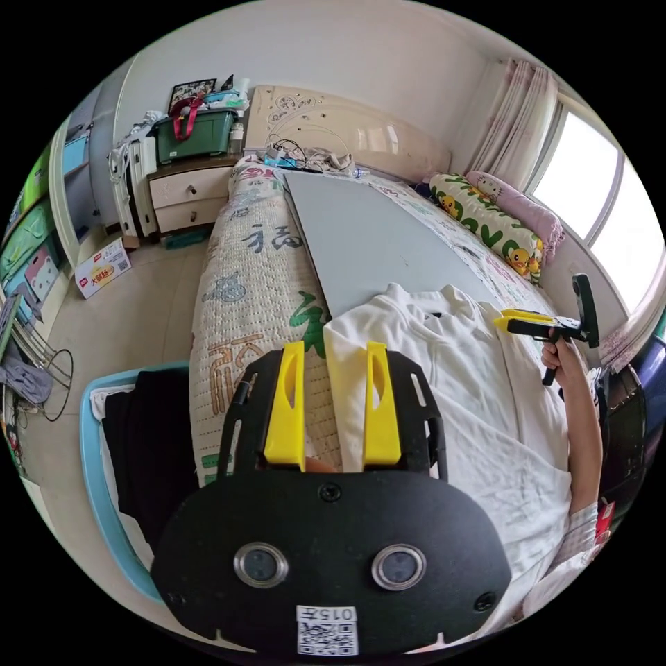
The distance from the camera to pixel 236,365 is 226 millimetres.
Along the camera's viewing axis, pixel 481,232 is 1108 millimetres out.
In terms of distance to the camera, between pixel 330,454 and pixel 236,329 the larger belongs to pixel 236,329.
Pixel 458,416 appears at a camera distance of 211 millimetres.
